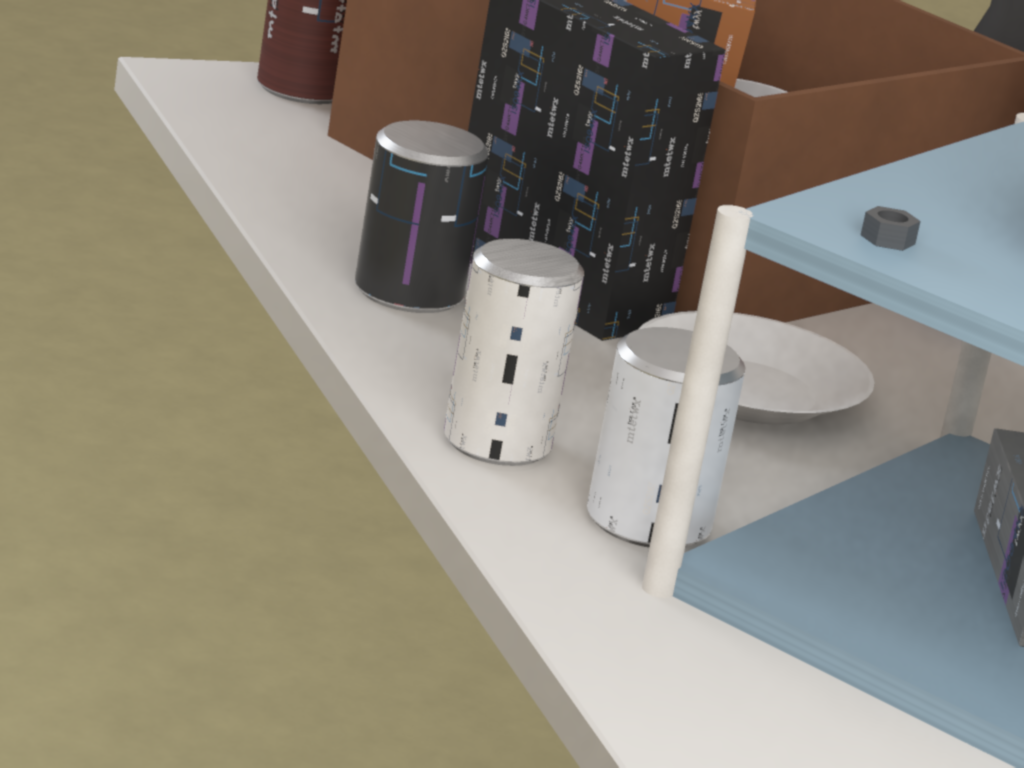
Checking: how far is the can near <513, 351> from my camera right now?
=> 1.83 m
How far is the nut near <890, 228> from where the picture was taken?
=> 1.64 m
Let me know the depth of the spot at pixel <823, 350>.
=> 2.07 m
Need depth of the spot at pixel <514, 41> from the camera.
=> 2.09 m
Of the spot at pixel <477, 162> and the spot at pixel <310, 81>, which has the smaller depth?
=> The spot at pixel <477, 162>
